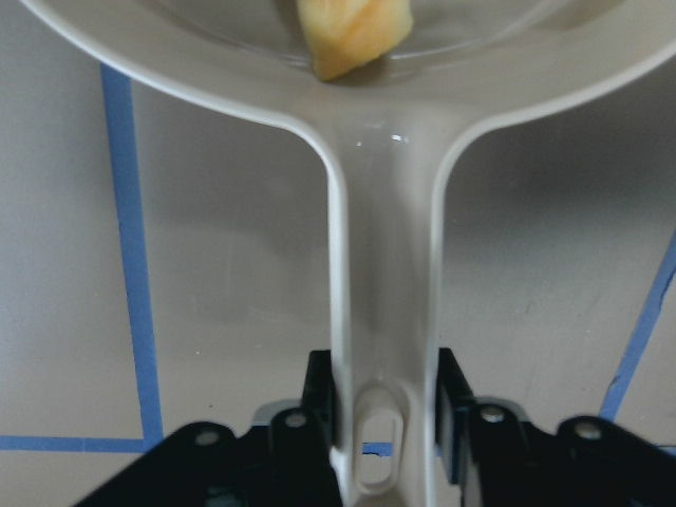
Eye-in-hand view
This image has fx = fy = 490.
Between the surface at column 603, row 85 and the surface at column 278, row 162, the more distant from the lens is the surface at column 278, row 162.
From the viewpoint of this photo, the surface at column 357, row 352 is 6 inches away.
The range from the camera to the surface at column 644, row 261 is 9 inches.
